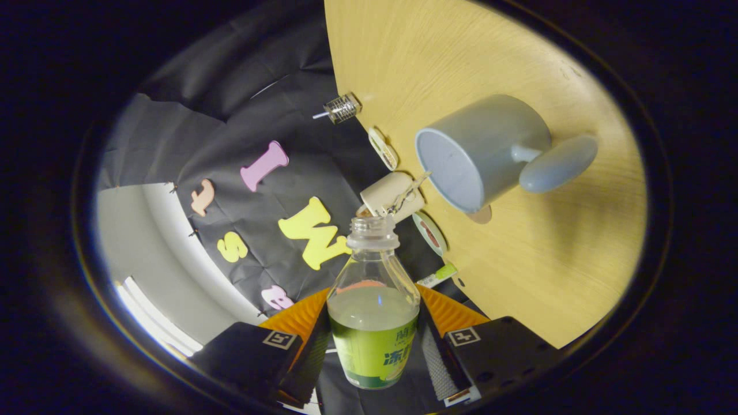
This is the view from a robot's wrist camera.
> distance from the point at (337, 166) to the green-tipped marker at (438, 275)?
643 millimeters
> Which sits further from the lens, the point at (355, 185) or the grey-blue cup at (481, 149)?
the point at (355, 185)
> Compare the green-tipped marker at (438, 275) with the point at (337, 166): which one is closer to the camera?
the green-tipped marker at (438, 275)
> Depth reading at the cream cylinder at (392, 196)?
470 millimeters
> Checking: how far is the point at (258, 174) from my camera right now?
762 millimeters
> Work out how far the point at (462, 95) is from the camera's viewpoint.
150 millimeters
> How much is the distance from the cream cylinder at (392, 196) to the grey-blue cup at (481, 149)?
389 millimeters
